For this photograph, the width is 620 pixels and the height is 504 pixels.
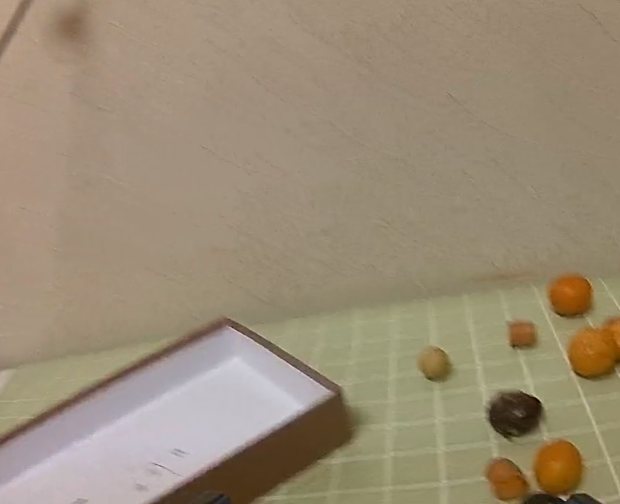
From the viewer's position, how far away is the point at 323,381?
0.390m

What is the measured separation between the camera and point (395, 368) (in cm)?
46.0

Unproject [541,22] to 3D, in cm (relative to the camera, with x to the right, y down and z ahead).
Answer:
(20.9, -23.2, 47.8)

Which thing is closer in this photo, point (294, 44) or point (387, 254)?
point (294, 44)

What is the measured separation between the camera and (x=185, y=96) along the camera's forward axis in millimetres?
560

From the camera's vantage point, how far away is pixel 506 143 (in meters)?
0.525

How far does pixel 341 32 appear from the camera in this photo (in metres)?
0.516

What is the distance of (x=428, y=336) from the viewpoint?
1.623ft

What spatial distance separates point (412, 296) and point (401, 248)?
0.056 metres

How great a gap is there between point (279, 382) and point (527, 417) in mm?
213

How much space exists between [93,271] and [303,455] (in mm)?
398

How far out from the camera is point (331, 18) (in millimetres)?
513

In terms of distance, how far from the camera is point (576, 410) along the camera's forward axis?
1.146ft

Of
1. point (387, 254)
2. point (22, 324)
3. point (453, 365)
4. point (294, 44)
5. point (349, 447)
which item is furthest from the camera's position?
point (22, 324)

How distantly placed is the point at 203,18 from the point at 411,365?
1.294ft

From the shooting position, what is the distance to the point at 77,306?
2.168 feet

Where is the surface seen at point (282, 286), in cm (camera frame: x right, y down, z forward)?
(-3.0, 3.7, 61.2)

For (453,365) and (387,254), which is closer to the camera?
(453,365)

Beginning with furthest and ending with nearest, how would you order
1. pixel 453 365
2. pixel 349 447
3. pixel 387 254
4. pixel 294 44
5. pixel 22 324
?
1. pixel 22 324
2. pixel 387 254
3. pixel 294 44
4. pixel 453 365
5. pixel 349 447

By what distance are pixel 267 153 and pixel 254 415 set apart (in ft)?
0.866

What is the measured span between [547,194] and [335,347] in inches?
10.39

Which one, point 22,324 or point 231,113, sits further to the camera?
point 22,324

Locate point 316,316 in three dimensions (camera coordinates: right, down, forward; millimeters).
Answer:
(7, 68, 591)
